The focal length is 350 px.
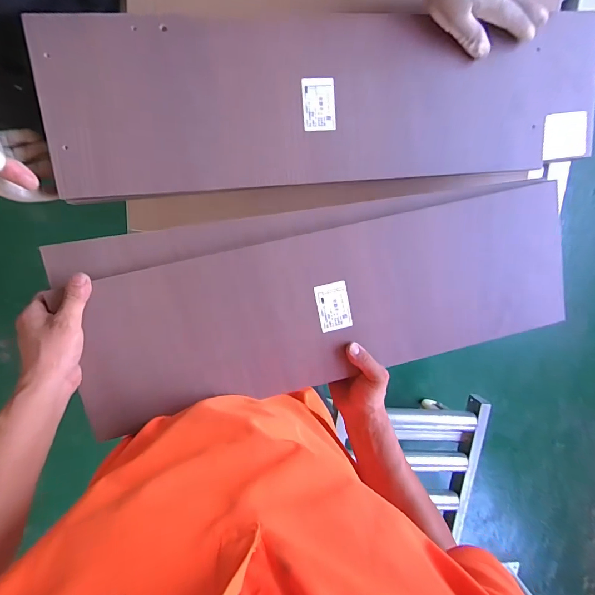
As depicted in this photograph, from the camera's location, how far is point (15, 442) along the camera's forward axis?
34.8 centimetres

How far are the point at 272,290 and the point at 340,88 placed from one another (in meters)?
0.266

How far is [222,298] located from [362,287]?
0.176 metres

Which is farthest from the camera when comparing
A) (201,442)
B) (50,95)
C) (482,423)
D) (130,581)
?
(482,423)

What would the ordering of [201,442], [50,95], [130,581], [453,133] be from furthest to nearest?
[453,133] → [50,95] → [201,442] → [130,581]

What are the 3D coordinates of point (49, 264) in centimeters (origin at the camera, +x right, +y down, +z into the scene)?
(-28.5, -3.7, 40.8)

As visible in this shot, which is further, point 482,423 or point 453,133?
point 482,423

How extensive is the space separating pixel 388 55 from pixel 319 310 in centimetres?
32.7

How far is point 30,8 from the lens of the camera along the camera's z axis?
0.389 metres

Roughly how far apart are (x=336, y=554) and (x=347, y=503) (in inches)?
1.92

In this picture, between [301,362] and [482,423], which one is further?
[482,423]

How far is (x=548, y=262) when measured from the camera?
47.3 cm

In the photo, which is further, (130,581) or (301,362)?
(301,362)

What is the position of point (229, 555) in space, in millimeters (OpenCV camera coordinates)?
(-43, 164, 226)

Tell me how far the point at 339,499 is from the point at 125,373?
293 millimetres

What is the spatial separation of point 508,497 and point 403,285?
8.152ft

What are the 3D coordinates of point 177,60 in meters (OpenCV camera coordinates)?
(-0.141, -0.278, 0.416)

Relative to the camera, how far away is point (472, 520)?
2.141 metres

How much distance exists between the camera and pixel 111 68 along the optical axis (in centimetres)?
40.5

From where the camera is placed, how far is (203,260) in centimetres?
41.9

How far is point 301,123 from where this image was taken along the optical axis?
443 mm

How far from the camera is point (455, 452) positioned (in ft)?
5.097

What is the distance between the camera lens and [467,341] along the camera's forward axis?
1.620 ft
